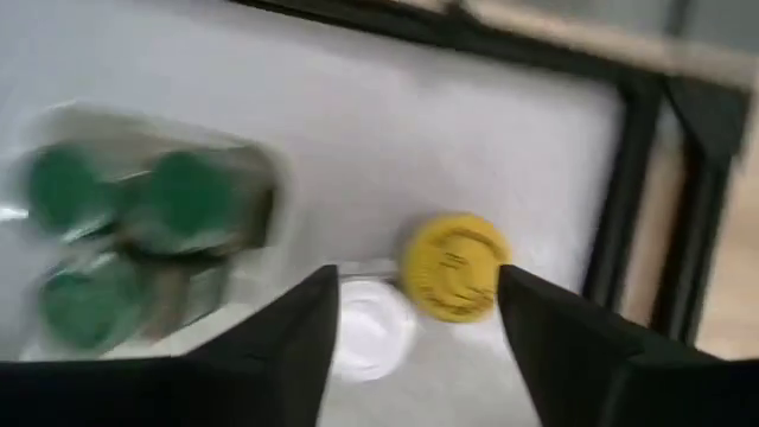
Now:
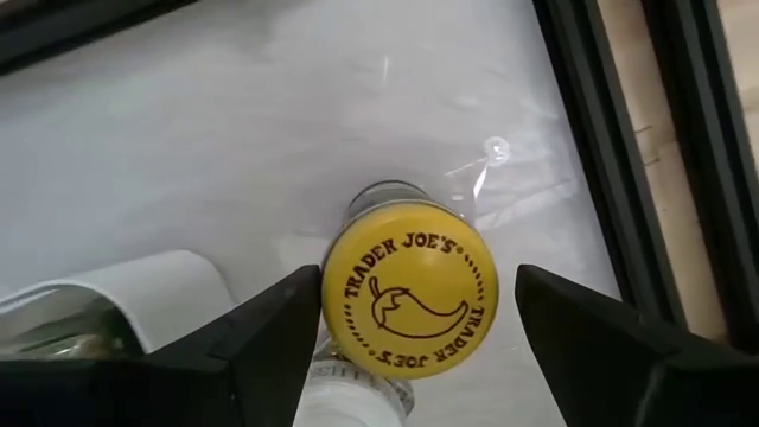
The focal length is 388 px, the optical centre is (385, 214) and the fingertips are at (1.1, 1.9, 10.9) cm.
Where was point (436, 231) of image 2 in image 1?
[487, 235]
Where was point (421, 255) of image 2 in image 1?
[475, 244]
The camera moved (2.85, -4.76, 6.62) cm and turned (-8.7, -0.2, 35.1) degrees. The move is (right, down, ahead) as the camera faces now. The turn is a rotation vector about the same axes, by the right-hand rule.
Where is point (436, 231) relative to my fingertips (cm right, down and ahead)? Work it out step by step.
In image 1: (487, 235)
Lens distortion: small
Without the rotation = (487, 235) rotated by (8.7, 0.2, -35.1) degrees = (466, 115)
Parallax in y = 115 - 231 = -116 px
Pixels from centre = 115 - 214 = -99 px
Depth = (focal length * move down - pixels from centre * move ahead) / parallax = (388 * (-4.76) - (-99) * 6.62) / (-116) = (-1846.88 - (-655.38)) / (-116) = -1191.5 / (-116) = 10.3 cm
Right of the camera = (x - centre x) * depth / focal length = (436 - 385) * 10.3 / 388 = 1.4 cm
Down from the camera = (y - centre y) * depth / focal length = (231 - 214) * 10.3 / 388 = 0.5 cm
From the fingertips = (right, down, depth) - fingertips = (1.4, 0.5, 10.3) - (1.1, 1.9, 10.9) = (0.3, -1.4, -0.6) cm
Is that point where the fingertips would close? maybe
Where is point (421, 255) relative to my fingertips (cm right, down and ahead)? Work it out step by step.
In image 1: (475, 244)
Lens distortion: small
Without the rotation = (475, 244) rotated by (8.7, 0.2, -35.1) degrees = (461, 130)
Parallax in y = 130 - 255 = -125 px
Pixels from centre = 130 - 214 = -84 px
Depth = (focal length * move down - pixels from centre * move ahead) / parallax = (388 * (-4.76) - (-84) * 6.62) / (-125) = (-1846.88 - (-556.08)) / (-125) = -1290.8 / (-125) = 10.3 cm
Right of the camera = (x - centre x) * depth / focal length = (421 - 385) * 10.3 / 388 = 1.0 cm
Down from the camera = (y - centre y) * depth / focal length = (255 - 214) * 10.3 / 388 = 1.1 cm
From the fingertips = (right, down, depth) - fingertips = (1.0, 1.1, 10.3) - (1.1, 1.9, 10.9) = (-0.1, -0.8, -0.6) cm
Is that point where the fingertips would close? yes
